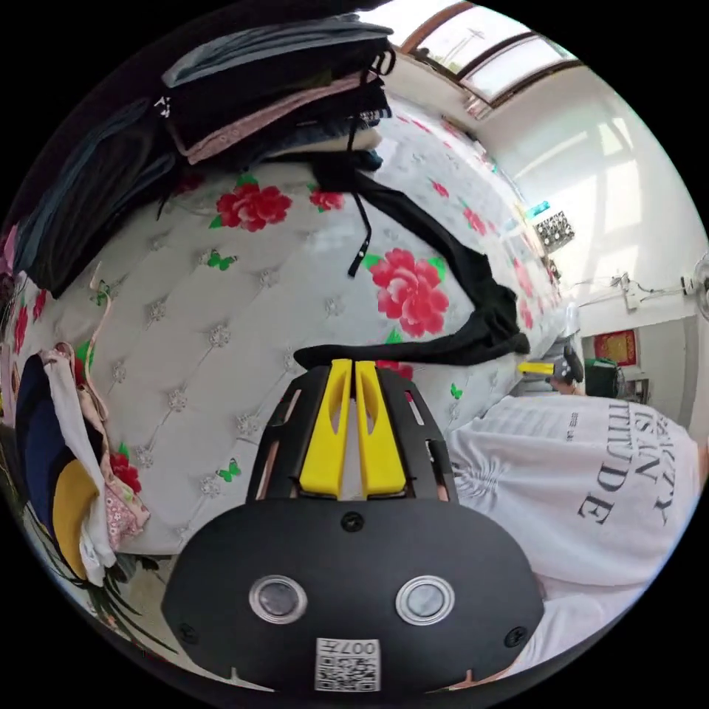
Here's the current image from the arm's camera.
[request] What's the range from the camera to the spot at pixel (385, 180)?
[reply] 44.0 centimetres
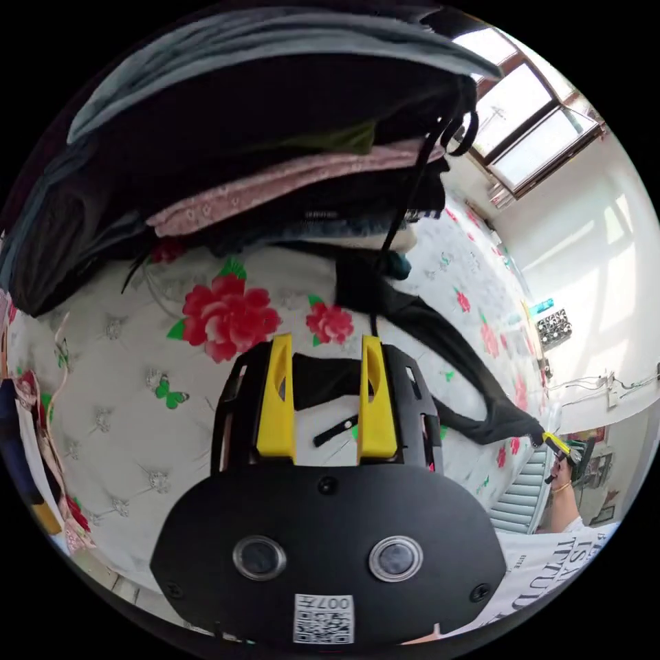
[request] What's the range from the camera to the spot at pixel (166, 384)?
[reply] 19.1 centimetres
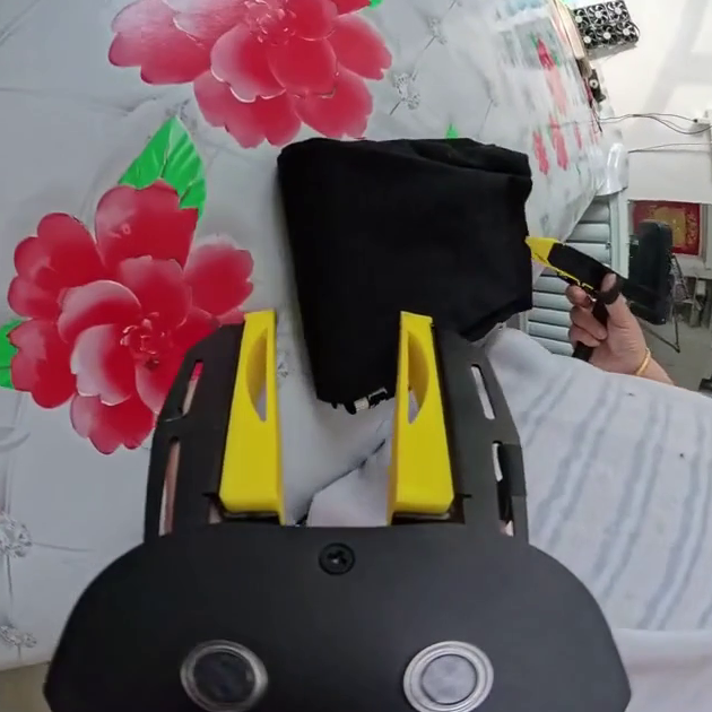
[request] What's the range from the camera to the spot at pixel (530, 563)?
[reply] 5.0 centimetres
